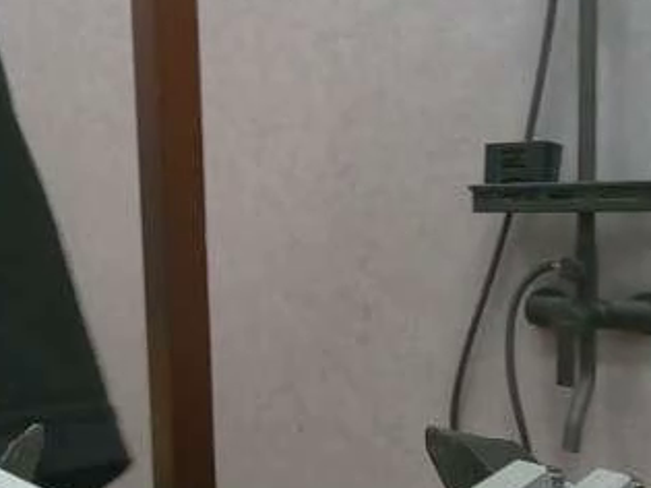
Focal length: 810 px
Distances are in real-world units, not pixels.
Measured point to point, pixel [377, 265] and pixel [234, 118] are 0.4 meters apart.
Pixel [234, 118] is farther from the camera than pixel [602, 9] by 0.3 meters.
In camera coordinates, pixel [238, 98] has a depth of 1.6 meters.
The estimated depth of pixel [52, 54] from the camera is 1.9 meters.
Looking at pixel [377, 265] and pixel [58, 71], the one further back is pixel [58, 71].
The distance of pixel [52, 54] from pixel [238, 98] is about 0.6 meters.
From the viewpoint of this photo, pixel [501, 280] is 1.3 meters away.
